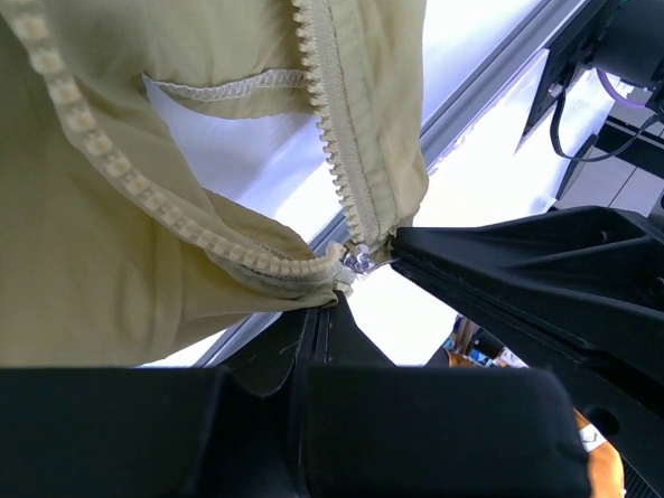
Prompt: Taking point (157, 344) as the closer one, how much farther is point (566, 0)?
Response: 173 millimetres

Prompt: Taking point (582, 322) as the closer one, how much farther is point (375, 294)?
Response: 216 millimetres

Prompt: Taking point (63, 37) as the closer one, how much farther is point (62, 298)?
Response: 23 millimetres

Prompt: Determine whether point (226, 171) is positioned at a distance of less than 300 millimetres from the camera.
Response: yes

